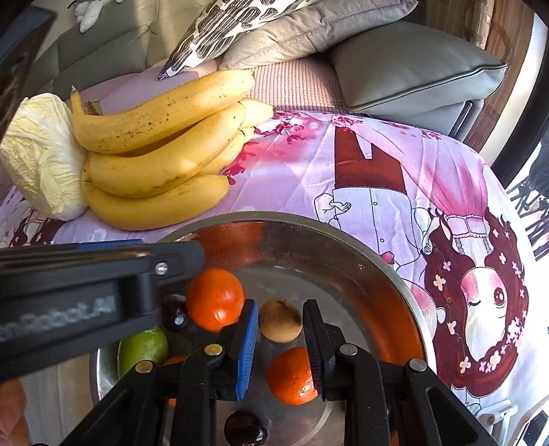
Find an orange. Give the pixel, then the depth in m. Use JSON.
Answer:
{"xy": [215, 300], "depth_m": 0.126}

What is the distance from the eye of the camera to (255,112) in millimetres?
204

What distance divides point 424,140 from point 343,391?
0.33 meters

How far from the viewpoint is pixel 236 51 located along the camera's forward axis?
13.97 inches

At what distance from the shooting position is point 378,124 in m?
0.28

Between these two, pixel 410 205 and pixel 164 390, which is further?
pixel 410 205

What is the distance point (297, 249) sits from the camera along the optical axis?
6.27 inches

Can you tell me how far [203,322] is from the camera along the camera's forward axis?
0.13m

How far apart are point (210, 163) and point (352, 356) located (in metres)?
0.19

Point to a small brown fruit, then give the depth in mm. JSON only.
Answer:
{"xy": [281, 324], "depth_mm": 112}

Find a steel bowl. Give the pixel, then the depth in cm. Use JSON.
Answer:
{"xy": [311, 225], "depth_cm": 15.1}

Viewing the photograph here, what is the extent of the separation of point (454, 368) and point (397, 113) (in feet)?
1.11

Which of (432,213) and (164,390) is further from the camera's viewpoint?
(432,213)

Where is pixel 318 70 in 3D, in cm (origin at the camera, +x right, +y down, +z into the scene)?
(8.5, -30.5, 38.0)

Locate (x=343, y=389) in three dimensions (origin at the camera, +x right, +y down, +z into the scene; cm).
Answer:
(2.3, 5.4, 5.9)

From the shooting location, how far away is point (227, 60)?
1.206 ft

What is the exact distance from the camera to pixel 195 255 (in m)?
0.11

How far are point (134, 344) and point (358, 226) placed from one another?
191 mm

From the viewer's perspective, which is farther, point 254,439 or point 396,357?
point 396,357

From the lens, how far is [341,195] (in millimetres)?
208
